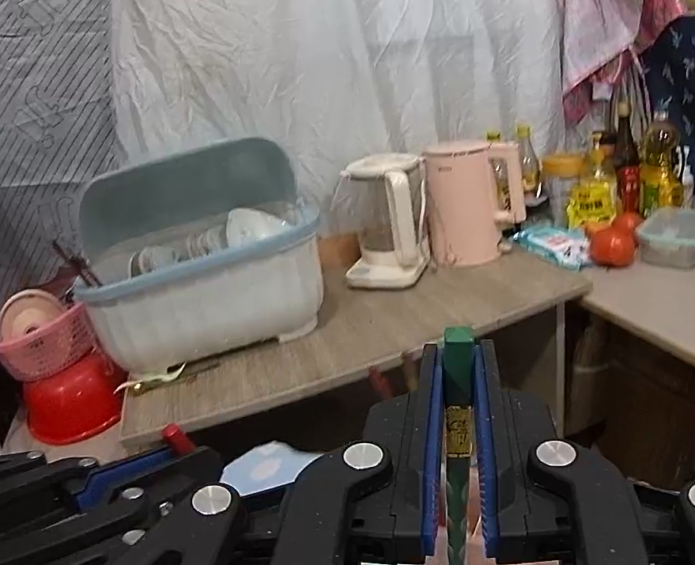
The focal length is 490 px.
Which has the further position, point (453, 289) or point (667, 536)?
point (453, 289)

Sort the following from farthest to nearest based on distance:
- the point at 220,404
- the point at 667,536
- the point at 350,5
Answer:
the point at 350,5, the point at 220,404, the point at 667,536

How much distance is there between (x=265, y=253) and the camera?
709 millimetres

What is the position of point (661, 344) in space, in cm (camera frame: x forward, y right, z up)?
(62.3, 46.2, -10.4)

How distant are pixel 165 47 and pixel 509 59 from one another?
0.772 metres

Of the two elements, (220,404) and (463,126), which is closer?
(220,404)

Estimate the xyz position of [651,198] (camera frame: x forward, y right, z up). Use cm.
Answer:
(94.6, 68.3, 18.6)

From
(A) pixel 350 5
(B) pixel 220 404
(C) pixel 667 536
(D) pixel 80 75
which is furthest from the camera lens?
(A) pixel 350 5

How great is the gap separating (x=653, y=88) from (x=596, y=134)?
0.867 ft

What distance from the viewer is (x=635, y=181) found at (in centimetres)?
97.8

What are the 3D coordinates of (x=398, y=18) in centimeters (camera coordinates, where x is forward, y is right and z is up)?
(93.8, 8.7, 55.9)

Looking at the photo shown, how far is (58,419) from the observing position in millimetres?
755

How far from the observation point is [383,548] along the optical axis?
0.225ft

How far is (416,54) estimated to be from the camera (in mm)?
974

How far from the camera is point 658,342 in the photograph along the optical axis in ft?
2.065

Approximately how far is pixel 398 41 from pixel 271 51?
0.284 metres

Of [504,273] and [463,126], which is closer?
[504,273]

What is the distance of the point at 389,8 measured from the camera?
3.037 feet

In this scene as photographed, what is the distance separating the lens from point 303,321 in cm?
79.7

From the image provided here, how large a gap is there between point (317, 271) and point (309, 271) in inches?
0.81

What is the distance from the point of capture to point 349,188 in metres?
1.018

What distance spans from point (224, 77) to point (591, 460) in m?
0.932

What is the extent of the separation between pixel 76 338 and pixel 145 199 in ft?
0.920
